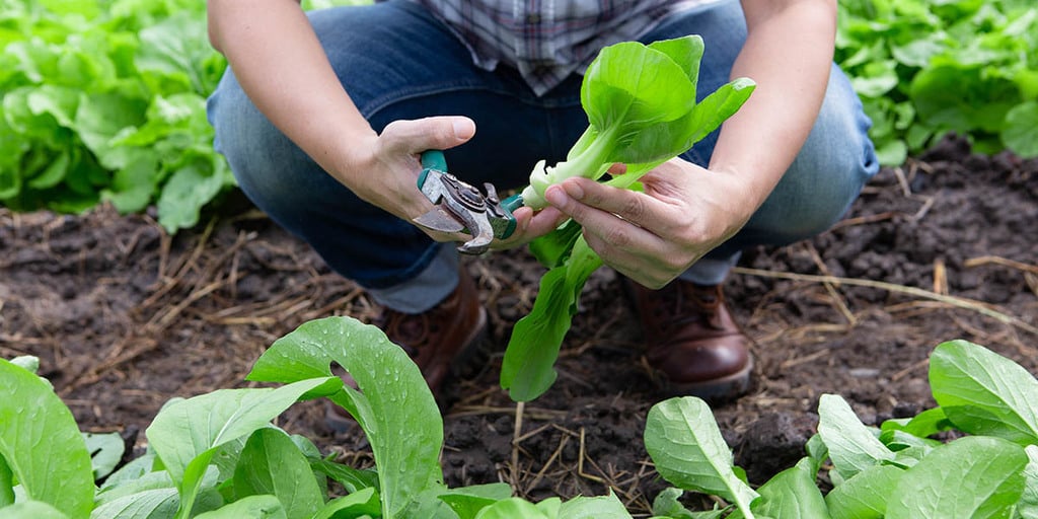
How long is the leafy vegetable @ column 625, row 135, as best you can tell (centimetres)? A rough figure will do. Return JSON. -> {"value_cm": 28}
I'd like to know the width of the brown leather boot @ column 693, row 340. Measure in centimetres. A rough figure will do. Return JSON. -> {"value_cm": 9}
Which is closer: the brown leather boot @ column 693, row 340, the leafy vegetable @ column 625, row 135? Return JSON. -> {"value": "leafy vegetable"}
